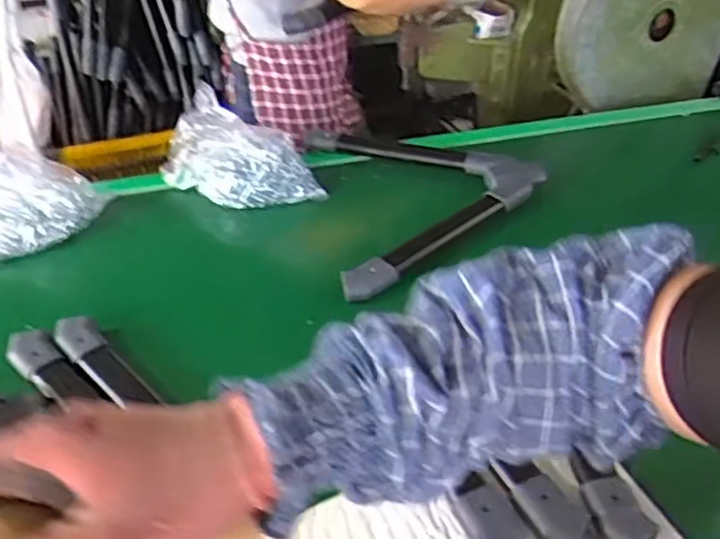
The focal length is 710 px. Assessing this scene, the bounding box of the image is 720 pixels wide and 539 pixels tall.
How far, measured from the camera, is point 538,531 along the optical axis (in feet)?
2.310

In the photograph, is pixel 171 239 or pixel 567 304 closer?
pixel 567 304

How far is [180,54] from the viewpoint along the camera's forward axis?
1.812 m

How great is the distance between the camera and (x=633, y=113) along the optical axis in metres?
1.435

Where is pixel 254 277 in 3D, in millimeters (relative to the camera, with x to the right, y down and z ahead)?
(-193, 15, 1298)

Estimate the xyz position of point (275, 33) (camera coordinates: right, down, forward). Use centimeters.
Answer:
(-16.6, -46.6, 138.6)

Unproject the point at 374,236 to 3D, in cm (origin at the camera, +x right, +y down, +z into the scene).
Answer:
(2.6, -6.0, 131.1)

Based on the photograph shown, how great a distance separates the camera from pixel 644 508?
70.6 centimetres

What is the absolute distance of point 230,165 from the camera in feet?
3.813

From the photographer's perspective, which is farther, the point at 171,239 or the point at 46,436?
the point at 171,239

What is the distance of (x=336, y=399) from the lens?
1.044 ft

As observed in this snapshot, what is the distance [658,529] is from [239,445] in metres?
0.564

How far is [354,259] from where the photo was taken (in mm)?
1326

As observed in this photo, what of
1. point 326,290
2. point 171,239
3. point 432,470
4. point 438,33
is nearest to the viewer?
point 432,470

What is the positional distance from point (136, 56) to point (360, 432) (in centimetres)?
169.3

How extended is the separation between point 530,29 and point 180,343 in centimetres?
98.8

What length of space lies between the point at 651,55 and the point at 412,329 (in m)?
1.378

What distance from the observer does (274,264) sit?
4.303 feet

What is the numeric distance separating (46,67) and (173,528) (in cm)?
192.8

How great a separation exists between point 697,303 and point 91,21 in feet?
5.688

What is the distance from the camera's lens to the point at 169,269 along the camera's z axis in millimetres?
1226

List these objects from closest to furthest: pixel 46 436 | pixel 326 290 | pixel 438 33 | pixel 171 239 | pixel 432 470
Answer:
pixel 46 436
pixel 432 470
pixel 171 239
pixel 326 290
pixel 438 33

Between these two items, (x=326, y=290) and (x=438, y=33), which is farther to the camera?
(x=438, y=33)
